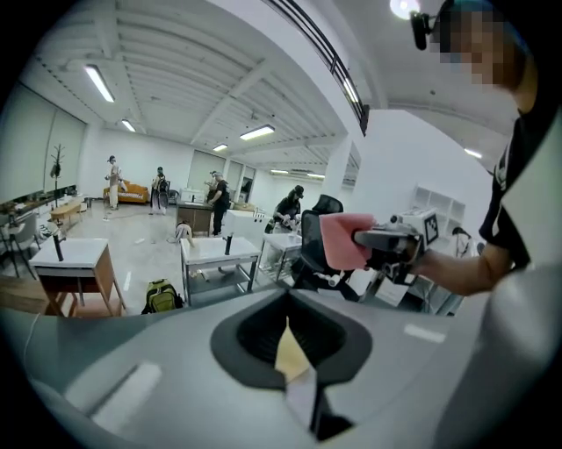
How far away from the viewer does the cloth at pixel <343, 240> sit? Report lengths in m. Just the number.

0.21

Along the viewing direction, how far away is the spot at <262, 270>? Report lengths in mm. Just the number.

2061

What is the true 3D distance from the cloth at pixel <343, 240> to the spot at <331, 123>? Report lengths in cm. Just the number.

244

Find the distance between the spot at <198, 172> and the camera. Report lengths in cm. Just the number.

527

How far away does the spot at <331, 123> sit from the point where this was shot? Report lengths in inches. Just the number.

72

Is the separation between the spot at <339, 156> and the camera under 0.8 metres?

No.

